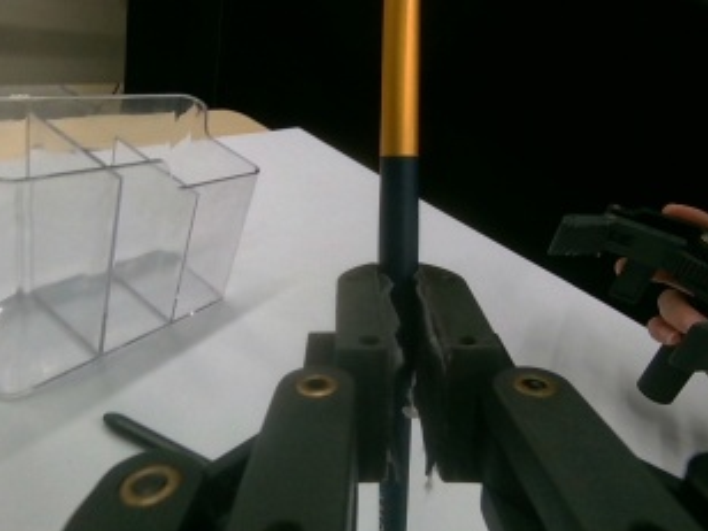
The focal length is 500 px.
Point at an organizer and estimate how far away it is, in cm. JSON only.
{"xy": [83, 191], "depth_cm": 17.0}
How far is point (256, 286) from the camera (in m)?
0.316
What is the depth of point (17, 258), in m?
0.164
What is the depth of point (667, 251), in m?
0.291
